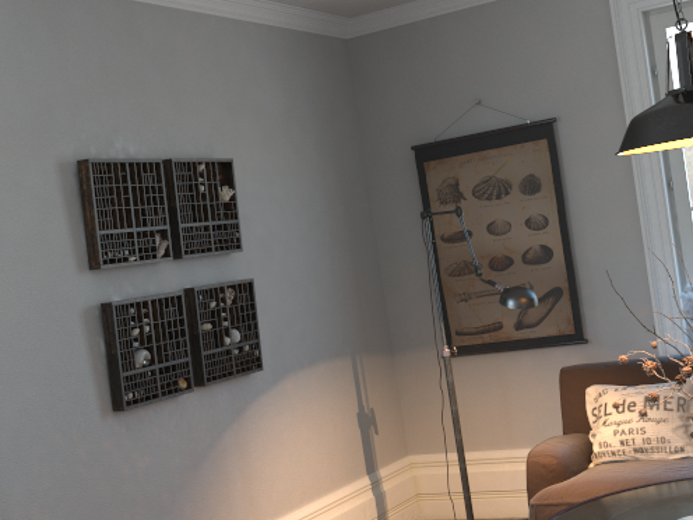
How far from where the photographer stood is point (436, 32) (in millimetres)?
6566

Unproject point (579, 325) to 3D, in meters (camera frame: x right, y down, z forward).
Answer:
(1.16, 0.33, 6.28)

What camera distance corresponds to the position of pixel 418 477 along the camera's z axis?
6738 mm

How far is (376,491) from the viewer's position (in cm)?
636

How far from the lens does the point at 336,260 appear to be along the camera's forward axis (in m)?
6.37

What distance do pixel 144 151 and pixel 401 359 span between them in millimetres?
2299

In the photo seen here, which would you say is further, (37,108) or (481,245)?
(481,245)

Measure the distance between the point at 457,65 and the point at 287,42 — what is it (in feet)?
3.04

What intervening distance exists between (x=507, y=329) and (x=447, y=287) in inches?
15.3

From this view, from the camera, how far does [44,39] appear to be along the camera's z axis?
4583mm

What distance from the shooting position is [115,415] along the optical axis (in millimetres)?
4643

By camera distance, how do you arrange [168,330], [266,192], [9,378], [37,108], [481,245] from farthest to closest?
1. [481,245]
2. [266,192]
3. [168,330]
4. [37,108]
5. [9,378]

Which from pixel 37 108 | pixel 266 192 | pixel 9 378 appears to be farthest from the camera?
pixel 266 192

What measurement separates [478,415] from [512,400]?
210mm

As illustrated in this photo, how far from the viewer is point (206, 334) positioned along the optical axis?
16.9 ft

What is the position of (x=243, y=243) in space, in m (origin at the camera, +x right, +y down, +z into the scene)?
(-0.47, -0.07, 5.61)

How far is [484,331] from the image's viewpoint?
6524 mm

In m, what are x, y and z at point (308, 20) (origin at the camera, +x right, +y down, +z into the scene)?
(-0.20, -1.22, 6.37)

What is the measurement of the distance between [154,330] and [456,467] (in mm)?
2393

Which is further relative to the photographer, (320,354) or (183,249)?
(320,354)

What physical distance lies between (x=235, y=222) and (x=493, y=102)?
1713 mm

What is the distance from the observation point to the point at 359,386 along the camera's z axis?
6.41m

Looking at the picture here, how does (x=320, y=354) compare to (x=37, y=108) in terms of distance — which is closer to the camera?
(x=37, y=108)
